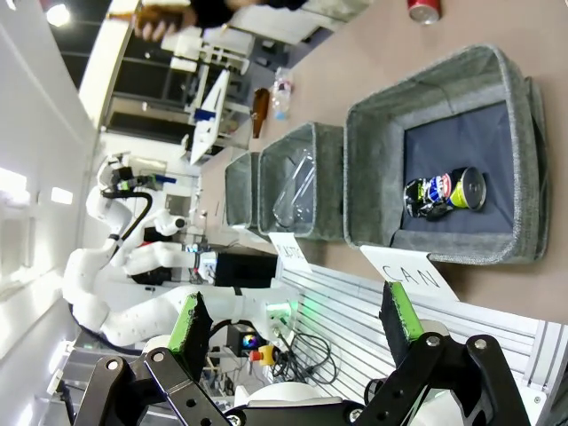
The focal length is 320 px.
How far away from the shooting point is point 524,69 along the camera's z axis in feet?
0.974

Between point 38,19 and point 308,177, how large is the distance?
2.984 meters

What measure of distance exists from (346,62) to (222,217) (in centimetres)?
154.2

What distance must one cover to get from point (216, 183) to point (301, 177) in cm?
159.6

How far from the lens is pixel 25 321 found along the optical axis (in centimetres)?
245.9

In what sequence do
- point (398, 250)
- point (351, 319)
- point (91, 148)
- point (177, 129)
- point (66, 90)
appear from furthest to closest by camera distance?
point (177, 129) > point (91, 148) > point (66, 90) > point (351, 319) > point (398, 250)

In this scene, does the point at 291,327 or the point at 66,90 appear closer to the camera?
the point at 291,327

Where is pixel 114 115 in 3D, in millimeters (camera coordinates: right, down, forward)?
(-3096, -1884, 5159)

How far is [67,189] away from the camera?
386.9 cm

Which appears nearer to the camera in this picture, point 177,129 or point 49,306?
point 49,306

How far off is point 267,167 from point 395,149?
406 millimetres

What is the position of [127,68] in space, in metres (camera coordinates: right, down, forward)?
(-2.700, -2.581, 4.703)

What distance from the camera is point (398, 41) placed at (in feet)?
1.728

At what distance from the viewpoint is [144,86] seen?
4.986 m

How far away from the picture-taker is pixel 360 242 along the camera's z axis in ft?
1.592

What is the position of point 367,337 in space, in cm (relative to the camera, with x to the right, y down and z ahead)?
(20.1, 28.6, 72.9)

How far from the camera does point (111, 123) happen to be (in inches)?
202.83

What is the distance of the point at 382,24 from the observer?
57.3cm

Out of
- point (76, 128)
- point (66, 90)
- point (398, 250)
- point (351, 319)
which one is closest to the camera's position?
point (398, 250)

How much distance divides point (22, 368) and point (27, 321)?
20.54 inches

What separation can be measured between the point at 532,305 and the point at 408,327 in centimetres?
29.1

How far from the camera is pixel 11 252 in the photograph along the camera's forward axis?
2231 mm
